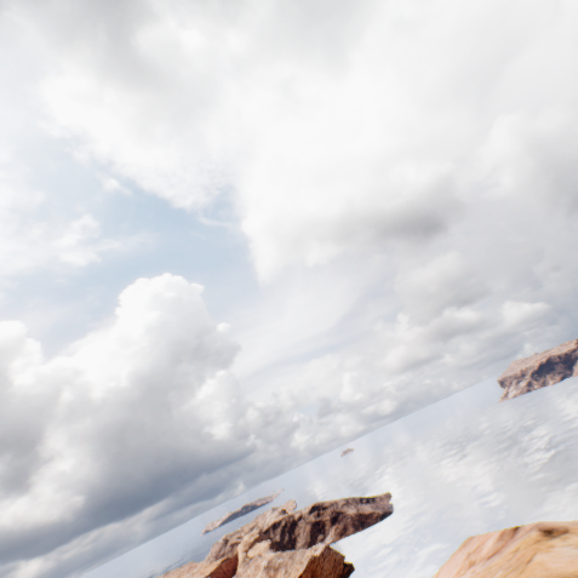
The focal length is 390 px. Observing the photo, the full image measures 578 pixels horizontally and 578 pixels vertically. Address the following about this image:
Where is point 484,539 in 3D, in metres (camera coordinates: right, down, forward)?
(3.70, 4.68, 7.03)

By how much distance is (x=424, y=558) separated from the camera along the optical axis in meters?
66.6

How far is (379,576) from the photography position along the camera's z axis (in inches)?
2689

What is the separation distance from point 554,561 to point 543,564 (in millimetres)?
145

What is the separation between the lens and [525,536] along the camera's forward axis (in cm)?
540

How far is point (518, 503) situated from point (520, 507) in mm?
2138

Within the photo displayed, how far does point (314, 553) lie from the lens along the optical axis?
71511 millimetres

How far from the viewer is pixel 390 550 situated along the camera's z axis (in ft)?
253

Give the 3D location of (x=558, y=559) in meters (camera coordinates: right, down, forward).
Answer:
(2.84, 2.82, 3.87)

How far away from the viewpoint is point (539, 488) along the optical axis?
7117 cm

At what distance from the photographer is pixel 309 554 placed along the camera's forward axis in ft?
242

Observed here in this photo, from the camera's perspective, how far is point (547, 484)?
71702 mm

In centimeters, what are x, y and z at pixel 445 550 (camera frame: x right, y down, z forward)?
(2747, 4513, 6546)

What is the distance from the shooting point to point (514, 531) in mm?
6149
